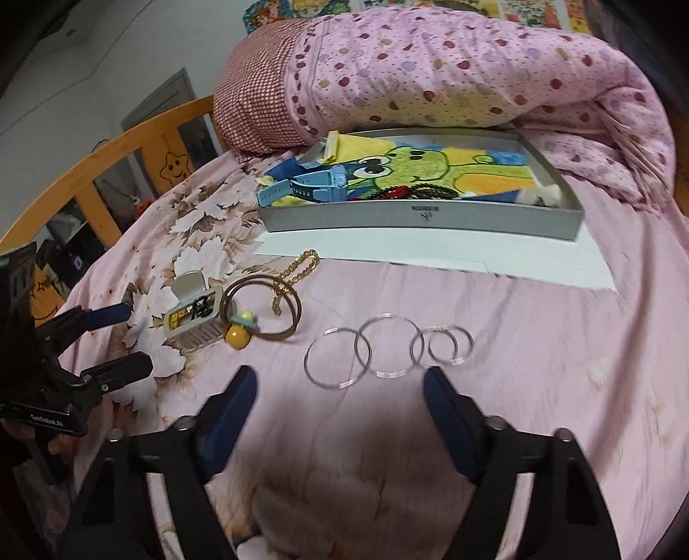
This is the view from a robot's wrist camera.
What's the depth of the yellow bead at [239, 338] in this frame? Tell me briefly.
Estimated at 7.2 inches.
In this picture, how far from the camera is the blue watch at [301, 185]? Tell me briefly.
Close to 10.7 inches.
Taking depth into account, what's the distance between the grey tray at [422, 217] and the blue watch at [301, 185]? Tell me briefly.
5.4 inches or so.
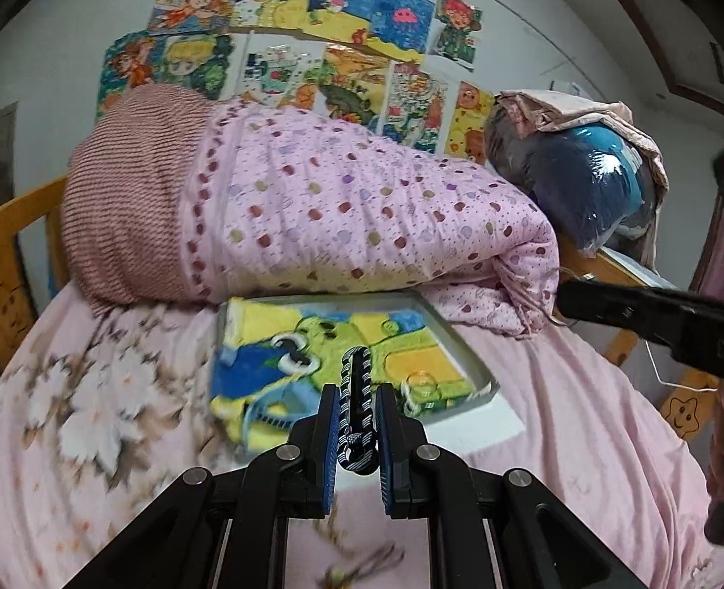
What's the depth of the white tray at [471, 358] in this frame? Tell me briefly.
Estimated at 17.3 inches.
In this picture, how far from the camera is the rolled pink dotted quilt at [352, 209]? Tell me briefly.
Close to 16.7 inches.
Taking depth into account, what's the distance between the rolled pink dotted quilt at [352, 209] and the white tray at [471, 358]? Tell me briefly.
11.1 inches or so.
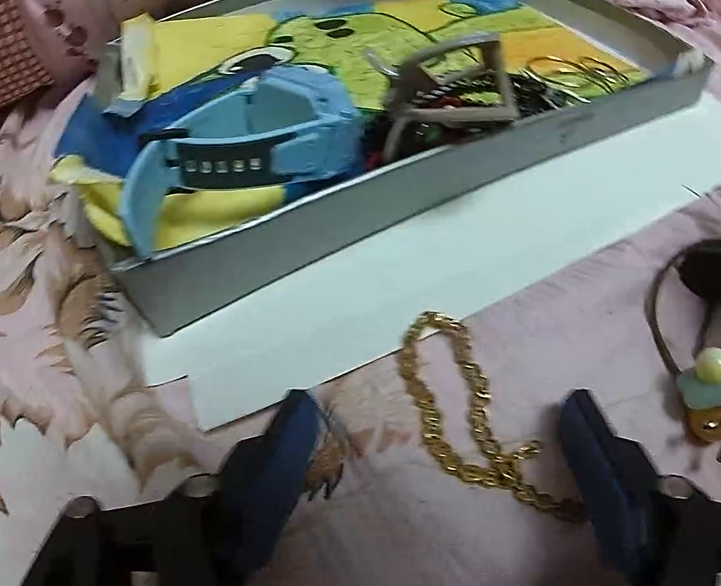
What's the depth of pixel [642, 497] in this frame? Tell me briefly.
Estimated at 2.5 inches.
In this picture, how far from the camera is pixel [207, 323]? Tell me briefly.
Close to 5.7 inches.
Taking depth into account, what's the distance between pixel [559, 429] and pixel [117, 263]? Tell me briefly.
5.3 inches or so.
